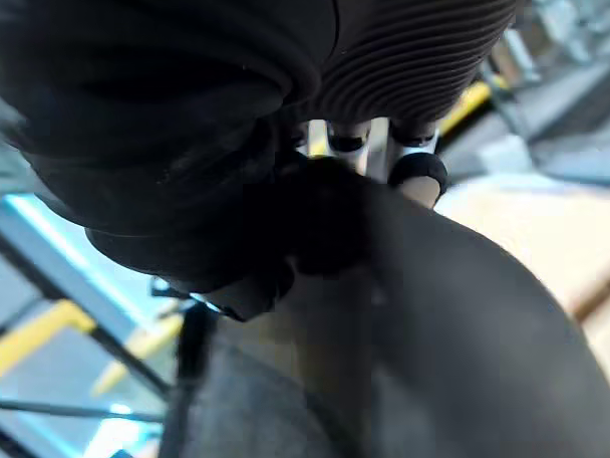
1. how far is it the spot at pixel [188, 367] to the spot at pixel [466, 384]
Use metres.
0.090
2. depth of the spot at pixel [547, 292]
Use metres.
0.083
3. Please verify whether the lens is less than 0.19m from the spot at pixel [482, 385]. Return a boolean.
True
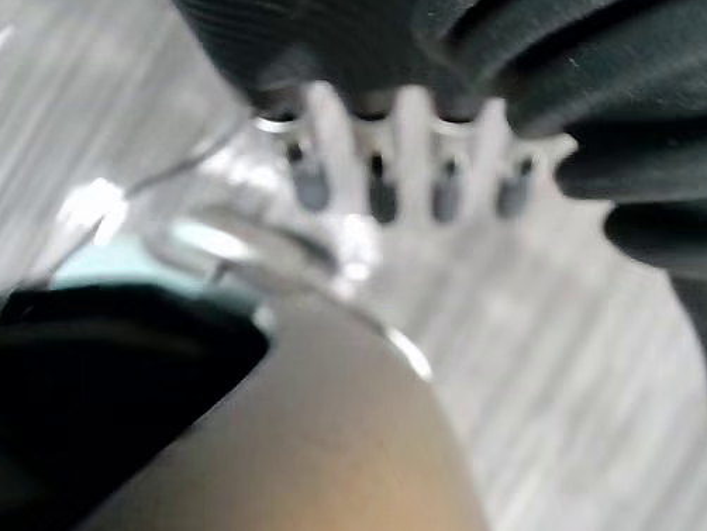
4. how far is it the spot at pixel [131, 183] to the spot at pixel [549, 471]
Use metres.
0.778
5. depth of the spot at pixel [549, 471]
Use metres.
0.695
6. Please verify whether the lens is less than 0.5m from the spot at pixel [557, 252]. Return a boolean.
False
